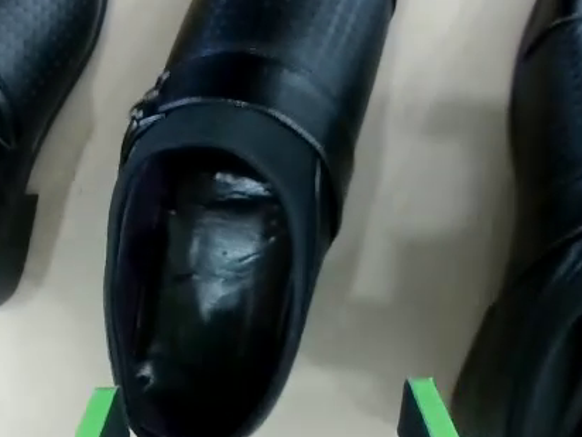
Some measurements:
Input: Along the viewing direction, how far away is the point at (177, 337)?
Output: 17.1 centimetres.
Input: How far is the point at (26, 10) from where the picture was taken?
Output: 19.0 centimetres.
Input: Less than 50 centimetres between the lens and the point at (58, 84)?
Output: Yes.
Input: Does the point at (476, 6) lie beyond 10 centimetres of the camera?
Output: Yes.
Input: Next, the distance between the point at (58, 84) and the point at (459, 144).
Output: 18.7 centimetres.
